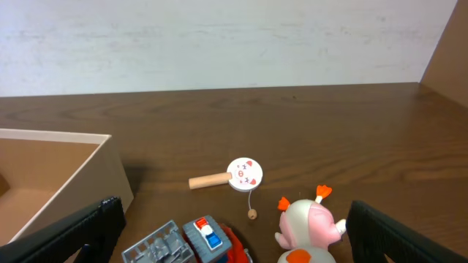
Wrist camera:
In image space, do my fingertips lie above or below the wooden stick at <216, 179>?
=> below
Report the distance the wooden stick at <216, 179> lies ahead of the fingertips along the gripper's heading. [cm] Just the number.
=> 19.6
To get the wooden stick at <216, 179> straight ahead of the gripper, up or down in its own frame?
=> down
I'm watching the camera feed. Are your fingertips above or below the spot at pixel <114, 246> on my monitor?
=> above
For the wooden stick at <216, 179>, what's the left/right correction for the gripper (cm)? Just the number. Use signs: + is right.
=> -2.2
